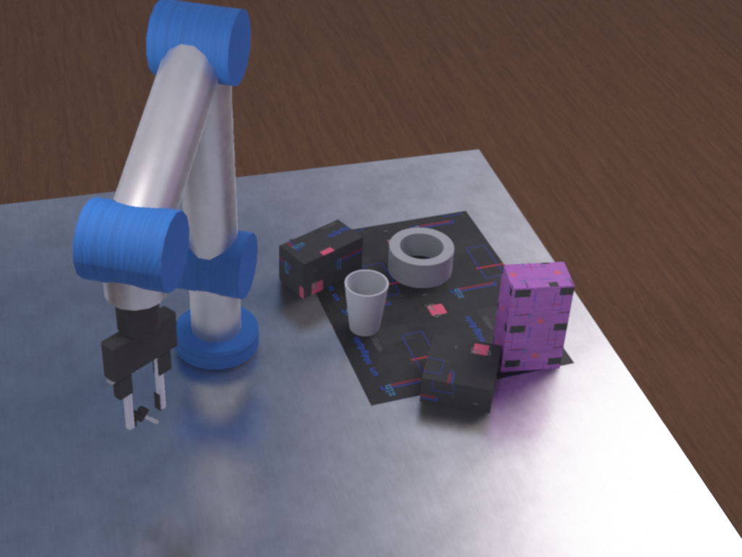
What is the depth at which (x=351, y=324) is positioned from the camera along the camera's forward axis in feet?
6.304

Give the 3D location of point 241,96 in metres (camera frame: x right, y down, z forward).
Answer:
(-0.433, -0.608, 3.986)

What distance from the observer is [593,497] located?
1.667 meters

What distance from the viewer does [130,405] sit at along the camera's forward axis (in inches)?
61.18

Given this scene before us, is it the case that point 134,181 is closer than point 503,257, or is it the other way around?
point 134,181

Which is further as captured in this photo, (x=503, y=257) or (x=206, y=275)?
(x=503, y=257)

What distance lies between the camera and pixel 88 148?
3687 mm

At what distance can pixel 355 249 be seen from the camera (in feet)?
6.635

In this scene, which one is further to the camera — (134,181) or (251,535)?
(251,535)

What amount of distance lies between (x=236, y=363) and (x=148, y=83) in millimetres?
2390

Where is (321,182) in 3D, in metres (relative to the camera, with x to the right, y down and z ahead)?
(-0.095, -0.184, 2.284)

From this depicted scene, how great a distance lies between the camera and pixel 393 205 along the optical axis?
2231 millimetres

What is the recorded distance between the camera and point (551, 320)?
1.817m

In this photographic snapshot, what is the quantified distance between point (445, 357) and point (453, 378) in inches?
1.97

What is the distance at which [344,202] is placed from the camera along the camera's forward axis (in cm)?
223.2

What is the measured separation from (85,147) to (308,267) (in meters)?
1.935

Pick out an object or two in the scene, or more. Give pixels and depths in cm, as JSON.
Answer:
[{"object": "key", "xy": [143, 415], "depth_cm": 159.0}, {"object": "box", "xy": [532, 315], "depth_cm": 180.6}]

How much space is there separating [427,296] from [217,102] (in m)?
0.584
